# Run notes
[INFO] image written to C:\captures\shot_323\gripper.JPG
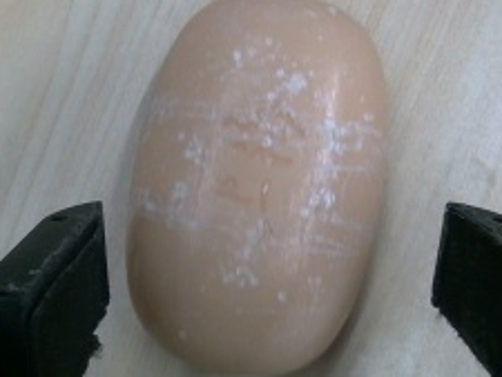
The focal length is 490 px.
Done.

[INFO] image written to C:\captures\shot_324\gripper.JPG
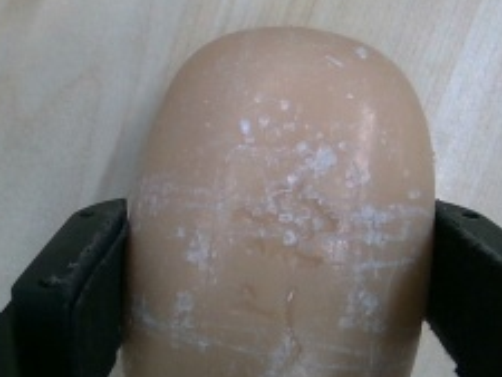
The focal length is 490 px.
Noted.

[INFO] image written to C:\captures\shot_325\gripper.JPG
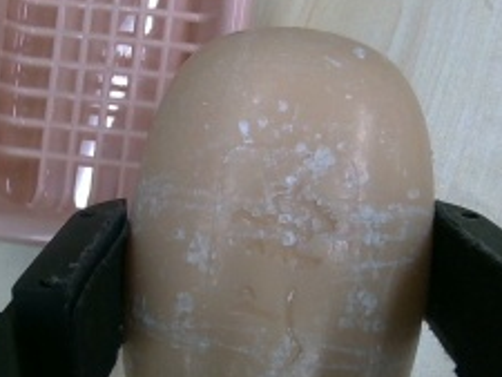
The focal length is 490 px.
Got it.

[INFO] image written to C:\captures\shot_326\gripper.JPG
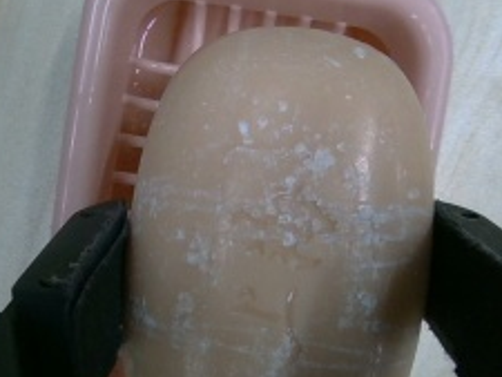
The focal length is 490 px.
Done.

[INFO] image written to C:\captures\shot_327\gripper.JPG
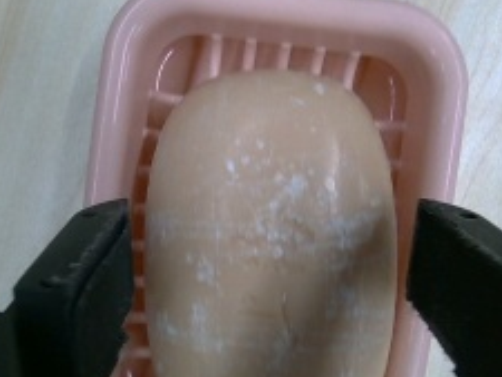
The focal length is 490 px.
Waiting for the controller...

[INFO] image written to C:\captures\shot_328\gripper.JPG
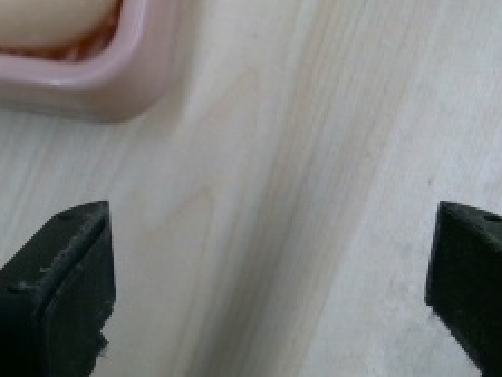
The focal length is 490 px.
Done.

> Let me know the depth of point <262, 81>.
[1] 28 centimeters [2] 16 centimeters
[2]
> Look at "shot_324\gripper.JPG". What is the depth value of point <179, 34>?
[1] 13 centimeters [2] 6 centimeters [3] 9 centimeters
[1]
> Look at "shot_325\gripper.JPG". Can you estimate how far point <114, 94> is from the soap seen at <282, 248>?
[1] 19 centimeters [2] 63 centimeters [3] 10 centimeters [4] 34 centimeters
[3]
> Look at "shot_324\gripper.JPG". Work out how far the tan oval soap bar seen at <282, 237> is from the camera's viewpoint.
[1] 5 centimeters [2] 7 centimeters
[2]
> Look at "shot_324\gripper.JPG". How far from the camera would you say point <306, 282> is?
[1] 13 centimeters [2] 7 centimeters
[2]
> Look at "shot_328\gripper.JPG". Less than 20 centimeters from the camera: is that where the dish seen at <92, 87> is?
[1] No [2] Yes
[2]
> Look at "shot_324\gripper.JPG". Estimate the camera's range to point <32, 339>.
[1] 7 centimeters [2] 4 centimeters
[1]
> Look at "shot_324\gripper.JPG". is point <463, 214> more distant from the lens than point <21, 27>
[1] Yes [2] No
[2]
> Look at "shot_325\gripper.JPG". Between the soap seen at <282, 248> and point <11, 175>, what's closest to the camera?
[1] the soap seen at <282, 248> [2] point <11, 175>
[1]
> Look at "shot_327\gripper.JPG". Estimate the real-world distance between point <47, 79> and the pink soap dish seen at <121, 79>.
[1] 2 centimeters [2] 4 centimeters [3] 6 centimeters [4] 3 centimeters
[2]
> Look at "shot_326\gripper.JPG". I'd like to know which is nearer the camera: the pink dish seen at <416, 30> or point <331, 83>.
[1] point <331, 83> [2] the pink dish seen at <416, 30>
[1]
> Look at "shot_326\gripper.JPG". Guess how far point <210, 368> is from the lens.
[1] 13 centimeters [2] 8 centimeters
[2]
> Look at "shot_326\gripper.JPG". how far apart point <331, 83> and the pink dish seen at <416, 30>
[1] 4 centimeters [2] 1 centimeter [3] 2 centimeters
[1]
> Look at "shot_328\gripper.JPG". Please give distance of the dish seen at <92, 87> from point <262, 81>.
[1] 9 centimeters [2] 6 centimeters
[2]
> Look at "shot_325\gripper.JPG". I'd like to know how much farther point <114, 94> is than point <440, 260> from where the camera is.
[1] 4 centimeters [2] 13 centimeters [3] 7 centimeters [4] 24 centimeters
[3]
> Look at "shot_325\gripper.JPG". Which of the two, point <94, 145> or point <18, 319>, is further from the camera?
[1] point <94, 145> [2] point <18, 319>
[1]
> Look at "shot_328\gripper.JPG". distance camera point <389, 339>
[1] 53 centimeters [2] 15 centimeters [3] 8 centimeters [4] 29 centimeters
[2]
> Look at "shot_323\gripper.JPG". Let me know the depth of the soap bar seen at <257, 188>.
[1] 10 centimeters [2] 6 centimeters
[1]
